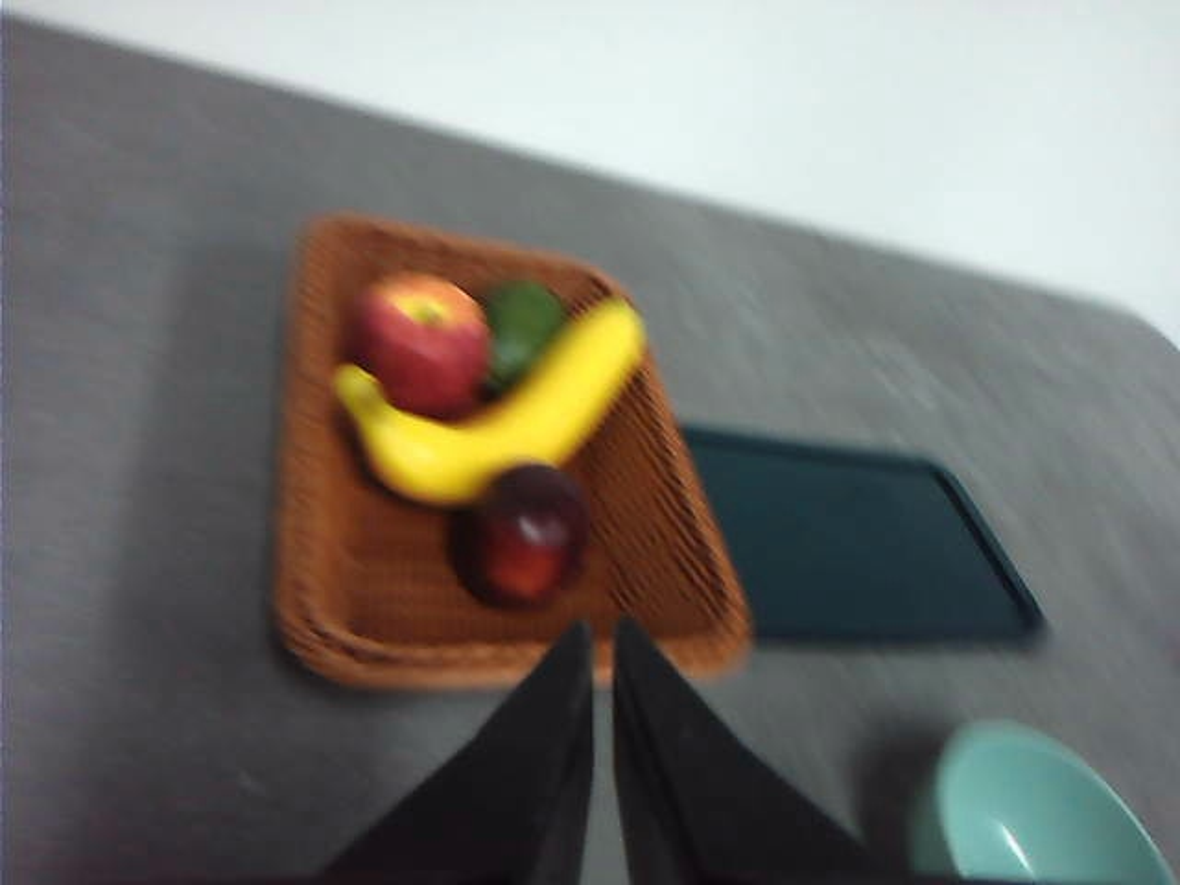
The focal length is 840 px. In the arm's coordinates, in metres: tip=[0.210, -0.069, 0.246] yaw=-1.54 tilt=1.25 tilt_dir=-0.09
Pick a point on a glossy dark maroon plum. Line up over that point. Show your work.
Glossy dark maroon plum: at (524, 535)
Going straight down, the gripper lands: below the picture
Offset right in the picture ≈ 0.021 m
Offset up in the picture ≈ 0.169 m
Picture right, in the arm's axes = (cos(yaw), sin(yaw)) = (cos(-1.54), sin(-1.54)) = (0.031, -1.000)
Picture up, in the arm's axes = (-sin(yaw), cos(yaw)) = (1.000, 0.031)
Move = offset right × picture right + offset up × picture up = 0.021 × (0.031, -1.000) + 0.169 × (1.000, 0.031) = (0.170, -0.016) m
Target = tip + move = (0.210, -0.069) + (0.170, -0.016) = (0.380, -0.085) m
Length of the move = √(0.170² + (-0.016)²) = 0.171 m
Lined up to begin with (within 0.02 m)? 0.171 ≥ 0.02, so no
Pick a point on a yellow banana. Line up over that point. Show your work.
Yellow banana: at (489, 415)
Going straight down, the gripper lands: below the picture
Offset right in the picture ≈ 0.000 m
Offset up in the picture ≈ 0.253 m
Picture right, in the arm's axes = (cos(yaw), sin(yaw)) = (cos(-1.54), sin(-1.54)) = (0.031, -1.000)
Picture up, in the arm's axes = (-sin(yaw), cos(yaw)) = (1.000, 0.031)
Move = offset right × picture right + offset up × picture up = 0.000 × (0.031, -1.000) + 0.253 × (1.000, 0.031) = (0.253, 0.008) m
Target = tip + move = (0.210, -0.069) + (0.253, 0.008) = (0.463, -0.061) m
Length of the move = √(0.253² + 0.008²) = 0.253 m
Lined up to begin with (within 0.02 m)? 0.253 ≥ 0.02, so no
